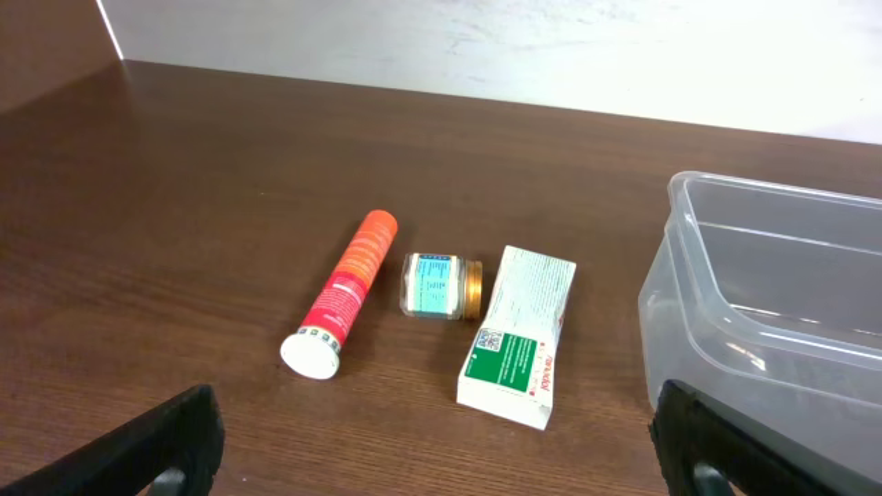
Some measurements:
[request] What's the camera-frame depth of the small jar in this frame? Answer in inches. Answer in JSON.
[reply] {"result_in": 11.2}
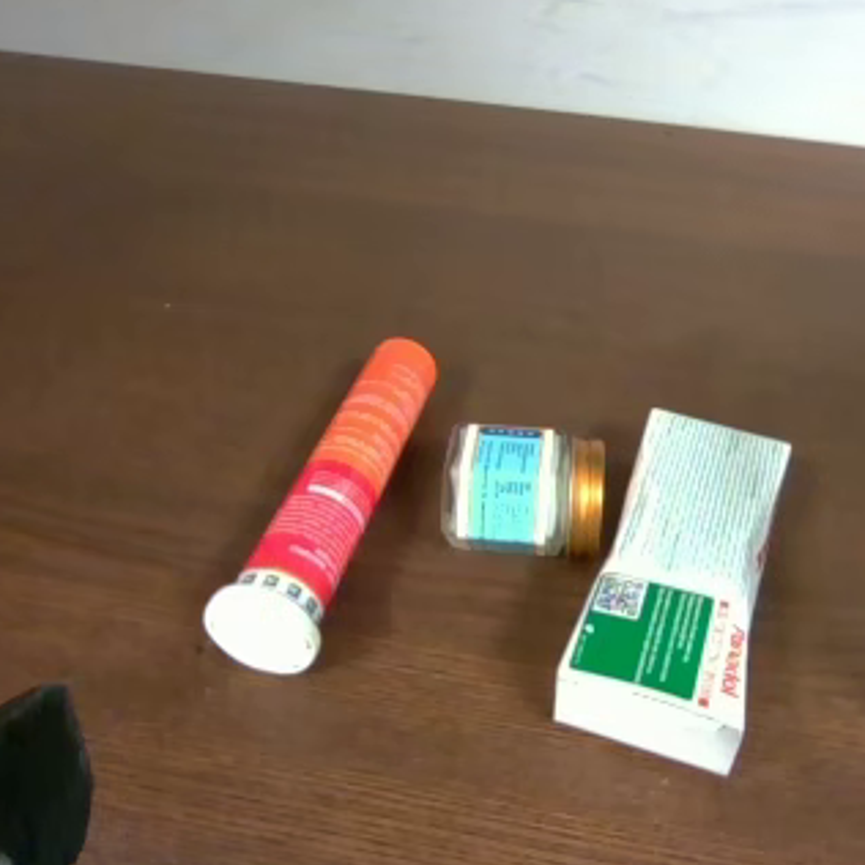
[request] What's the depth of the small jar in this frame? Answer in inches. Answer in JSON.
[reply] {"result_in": 11.2}
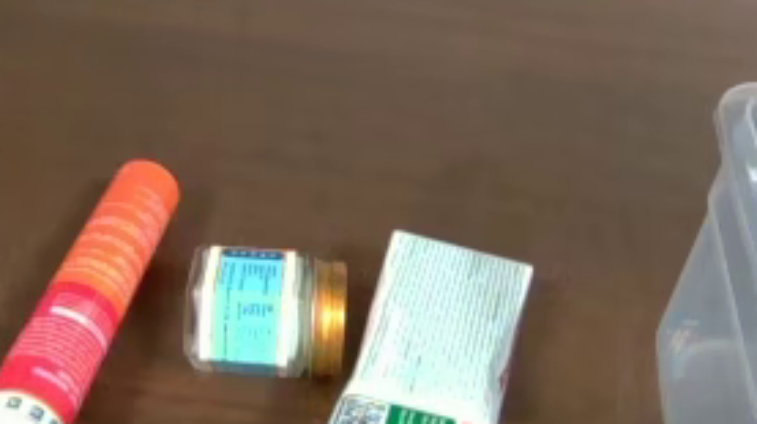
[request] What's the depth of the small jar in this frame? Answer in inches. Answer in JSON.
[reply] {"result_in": 11.2}
